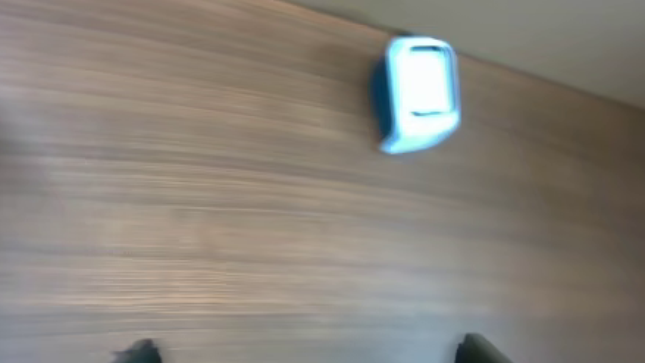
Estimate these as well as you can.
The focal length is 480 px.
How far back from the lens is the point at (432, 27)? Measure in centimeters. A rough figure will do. 67 cm
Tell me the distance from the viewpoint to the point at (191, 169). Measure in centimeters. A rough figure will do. 49 cm
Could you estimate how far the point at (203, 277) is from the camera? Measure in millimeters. 464 mm
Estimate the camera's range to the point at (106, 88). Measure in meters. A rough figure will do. 0.47 m
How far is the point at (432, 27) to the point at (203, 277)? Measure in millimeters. 456 mm
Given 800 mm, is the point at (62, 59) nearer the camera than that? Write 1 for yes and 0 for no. 1
